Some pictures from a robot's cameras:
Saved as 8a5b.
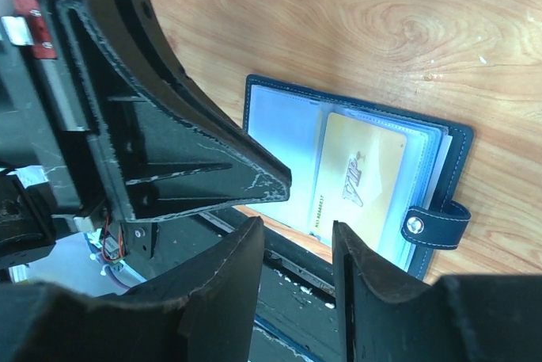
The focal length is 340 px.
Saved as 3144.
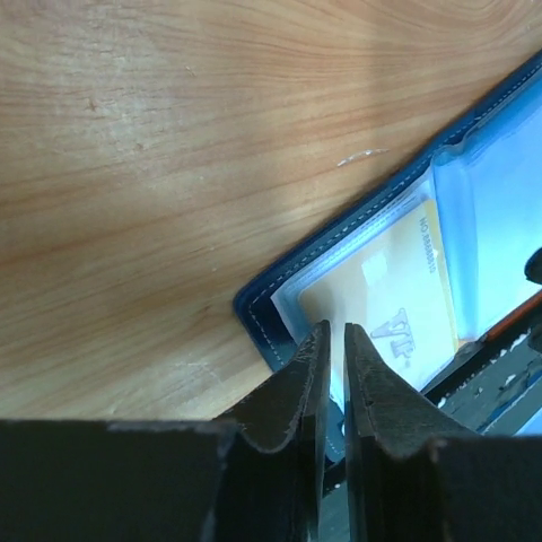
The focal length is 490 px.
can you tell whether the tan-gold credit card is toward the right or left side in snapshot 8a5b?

right

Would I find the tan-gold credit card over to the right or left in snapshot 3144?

right

